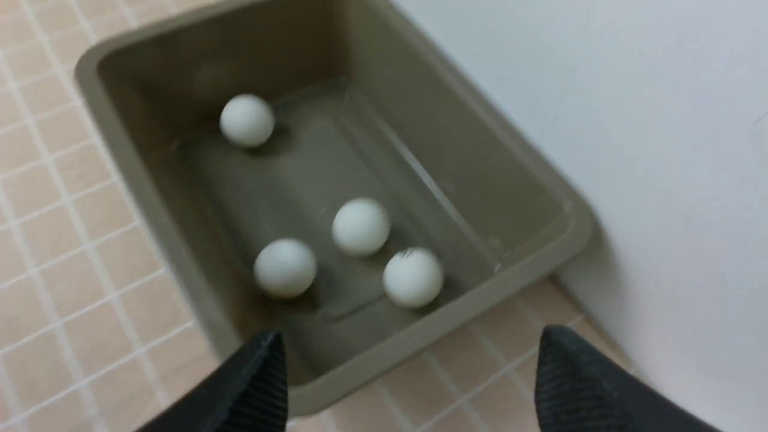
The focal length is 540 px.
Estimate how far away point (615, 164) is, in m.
0.284
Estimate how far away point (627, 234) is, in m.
0.305
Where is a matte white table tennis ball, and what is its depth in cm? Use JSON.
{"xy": [246, 120], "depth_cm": 42.5}
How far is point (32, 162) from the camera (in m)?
0.431
